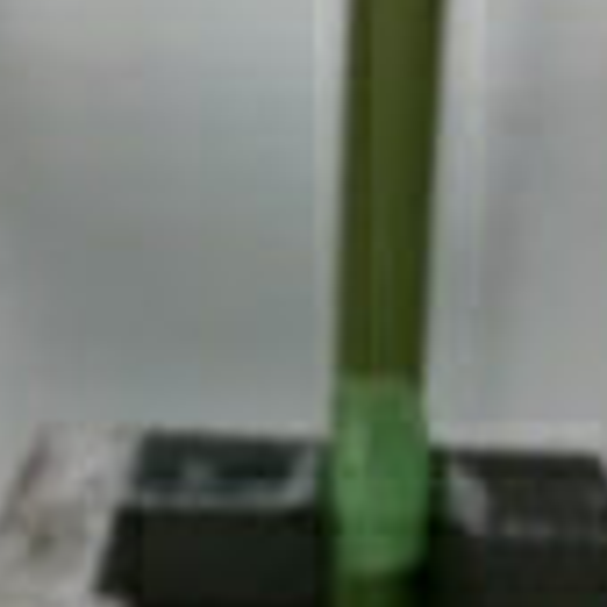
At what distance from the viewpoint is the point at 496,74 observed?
0.200 metres

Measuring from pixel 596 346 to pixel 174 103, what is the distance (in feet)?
0.309

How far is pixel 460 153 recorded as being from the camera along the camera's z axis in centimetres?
20.4

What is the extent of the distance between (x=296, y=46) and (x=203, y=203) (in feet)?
0.109

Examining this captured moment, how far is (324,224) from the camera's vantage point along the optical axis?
20.7 cm

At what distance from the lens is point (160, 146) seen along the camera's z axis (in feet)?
0.665

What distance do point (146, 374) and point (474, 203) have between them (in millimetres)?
73

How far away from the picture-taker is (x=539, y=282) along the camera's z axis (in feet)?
0.691

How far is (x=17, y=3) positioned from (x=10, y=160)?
0.027 meters

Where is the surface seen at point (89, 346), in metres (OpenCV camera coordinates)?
(-0.042, 0.009, 0.214)

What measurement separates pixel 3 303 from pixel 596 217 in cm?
11.5

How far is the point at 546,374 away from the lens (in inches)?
8.50

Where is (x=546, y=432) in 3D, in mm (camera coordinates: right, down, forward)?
(50, 26, 219)

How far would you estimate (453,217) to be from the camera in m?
0.207

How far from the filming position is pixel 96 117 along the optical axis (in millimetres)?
201

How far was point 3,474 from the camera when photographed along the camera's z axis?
0.222 metres

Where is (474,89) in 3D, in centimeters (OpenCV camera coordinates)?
(3.1, -3.9, 20.1)

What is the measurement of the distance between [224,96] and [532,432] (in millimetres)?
90
